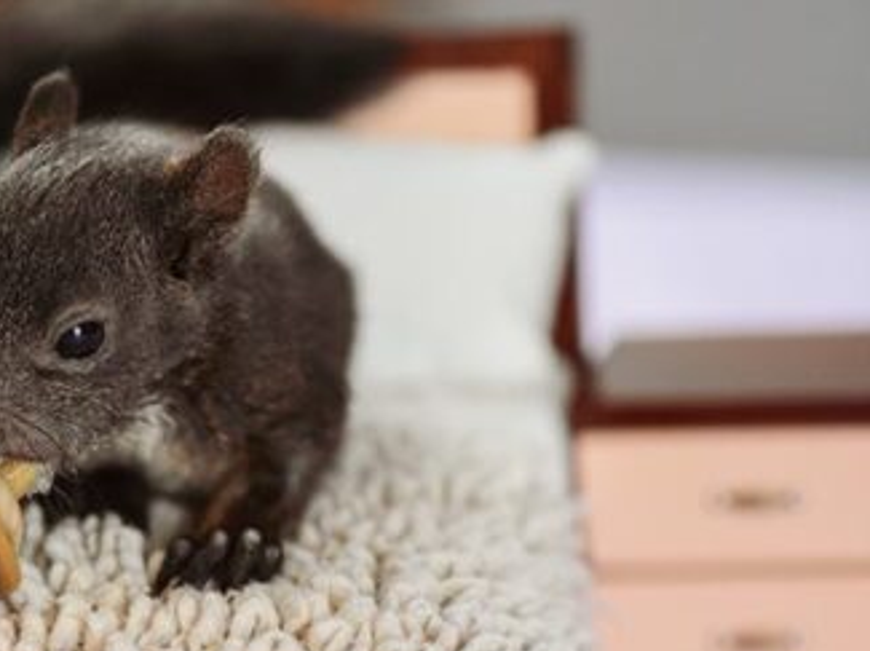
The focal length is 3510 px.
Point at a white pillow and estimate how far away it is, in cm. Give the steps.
Position in the image: (440, 245)
Edge pixels: (261, 127), (550, 320)
Size in the image = sqrt((550 - 261)**2 + (320 - 127)**2) = 348 px
True size ~ 5.4 cm
Depth = focal length * true size / size in the image = 3510 * 5.4 / 348 = 54.5 cm
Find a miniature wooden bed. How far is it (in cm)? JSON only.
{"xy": [416, 103], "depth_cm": 57.0}
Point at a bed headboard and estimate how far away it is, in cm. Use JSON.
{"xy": [416, 103], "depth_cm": 57.0}
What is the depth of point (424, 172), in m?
0.552
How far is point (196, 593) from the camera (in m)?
0.391
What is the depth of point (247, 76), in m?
0.559
